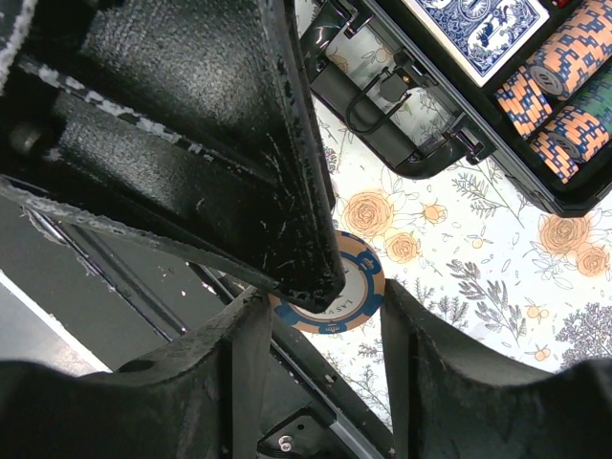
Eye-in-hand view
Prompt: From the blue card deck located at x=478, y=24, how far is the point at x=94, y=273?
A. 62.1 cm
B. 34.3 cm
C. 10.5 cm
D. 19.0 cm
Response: B.

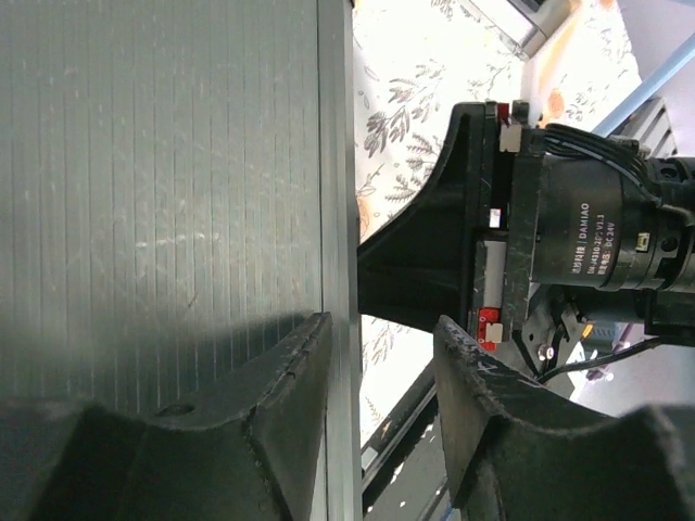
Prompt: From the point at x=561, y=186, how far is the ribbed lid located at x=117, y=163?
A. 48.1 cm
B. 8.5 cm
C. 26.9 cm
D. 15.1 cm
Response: D.

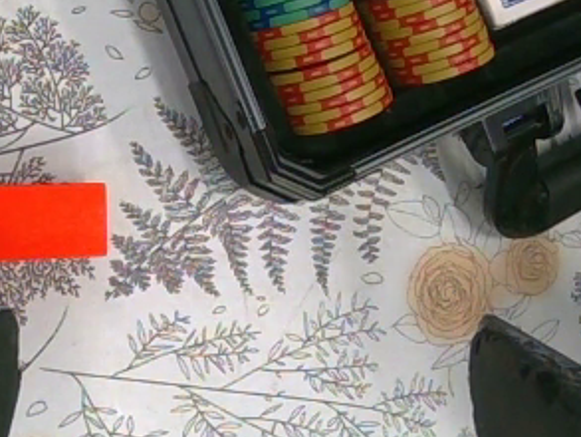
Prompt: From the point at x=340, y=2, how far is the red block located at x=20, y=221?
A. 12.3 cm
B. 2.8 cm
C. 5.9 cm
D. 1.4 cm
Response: A.

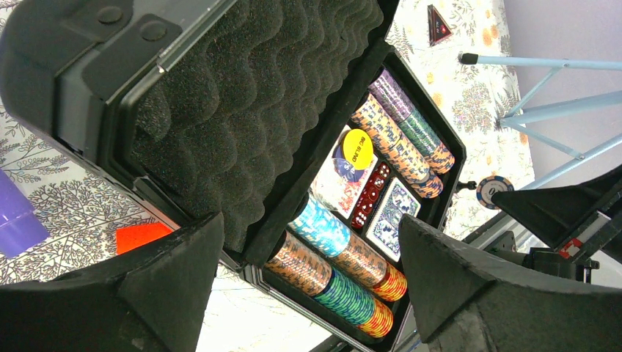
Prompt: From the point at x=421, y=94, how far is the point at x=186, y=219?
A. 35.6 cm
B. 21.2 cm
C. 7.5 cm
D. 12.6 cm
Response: A.

